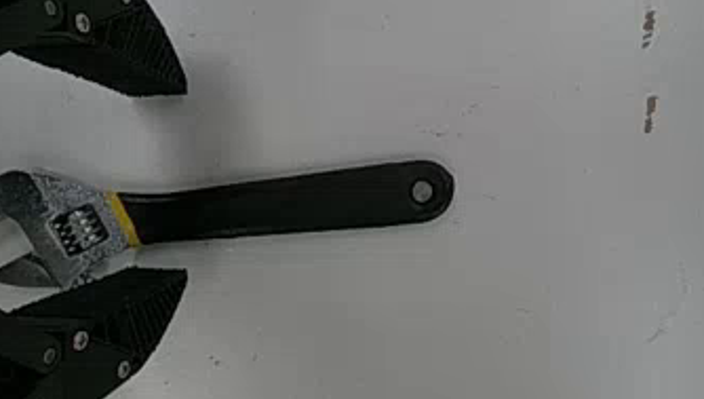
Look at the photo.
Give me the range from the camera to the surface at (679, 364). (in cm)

21.0

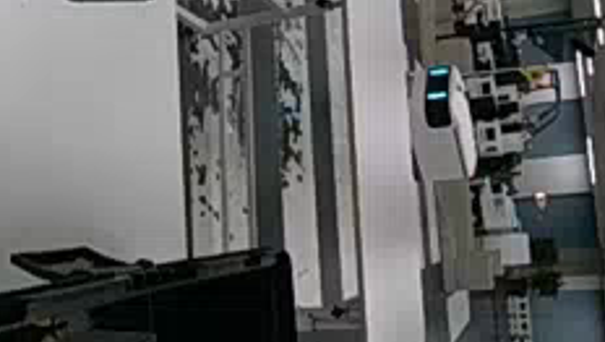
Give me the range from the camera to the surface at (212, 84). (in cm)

217.0

